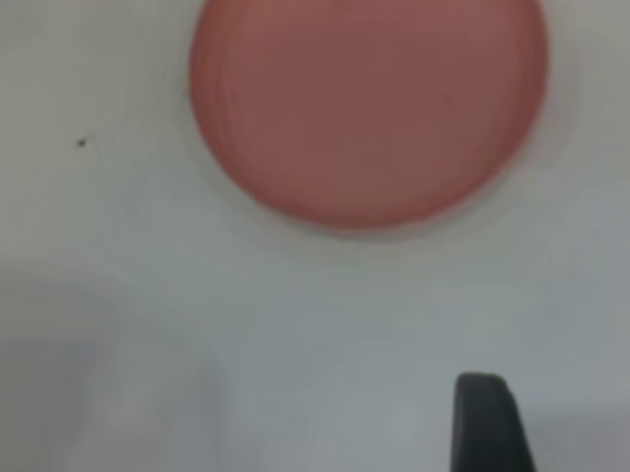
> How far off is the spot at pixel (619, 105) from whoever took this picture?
43.7 cm
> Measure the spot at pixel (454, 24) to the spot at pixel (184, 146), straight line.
17.7 cm
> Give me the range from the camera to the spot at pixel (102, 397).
43.5 cm
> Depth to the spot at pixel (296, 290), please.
43.5 cm
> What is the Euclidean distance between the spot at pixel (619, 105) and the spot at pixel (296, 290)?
20.9 cm
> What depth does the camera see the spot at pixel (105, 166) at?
47.6 cm
